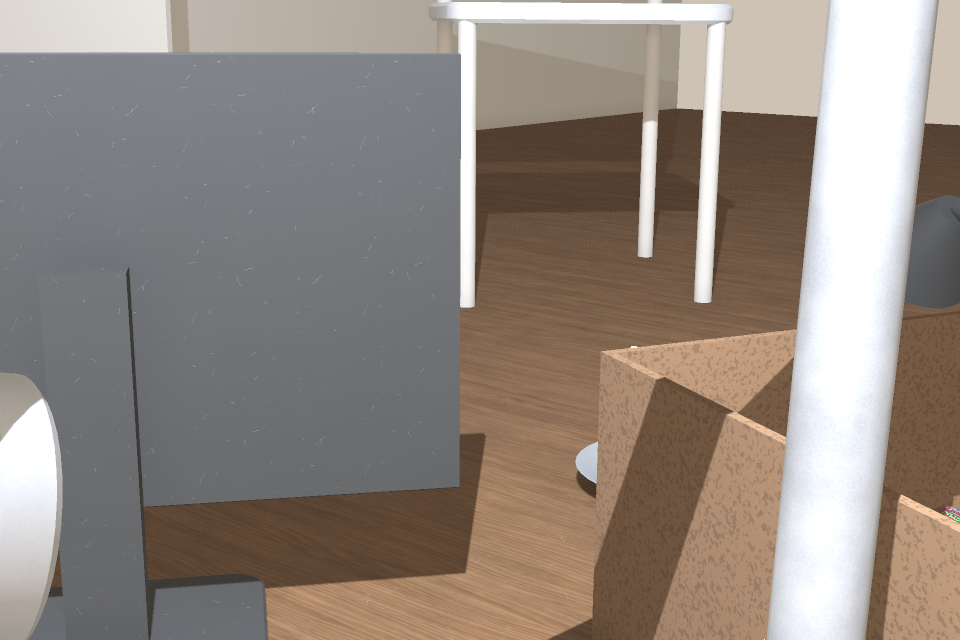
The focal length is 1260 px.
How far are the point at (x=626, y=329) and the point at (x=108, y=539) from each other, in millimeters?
Around 1079mm.
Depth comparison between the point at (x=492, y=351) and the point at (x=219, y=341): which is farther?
The point at (x=492, y=351) lies farther out.
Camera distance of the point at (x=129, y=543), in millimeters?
Roughly 862mm.
